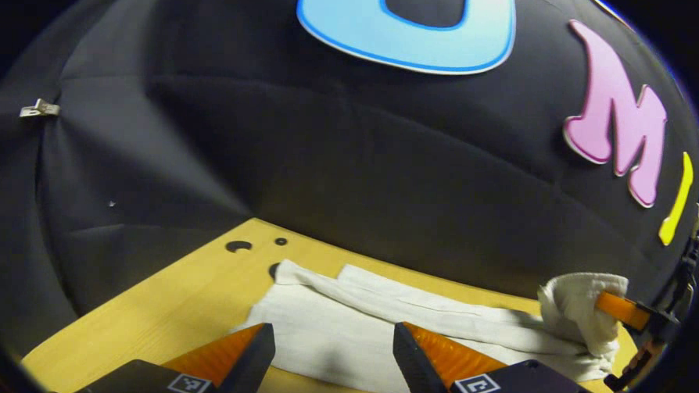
viewer distance to point column 428, row 181: 0.323 m.
nearer to lens (point column 209, row 327 / point column 188, row 269): Point column 209, row 327.
depth reading for point column 347, row 126: 0.310 m.
camera range to point column 464, row 340: 0.268 m.
depth of point column 285, row 59: 0.277 m.
point column 331, row 166 distance from lens: 0.347 m.
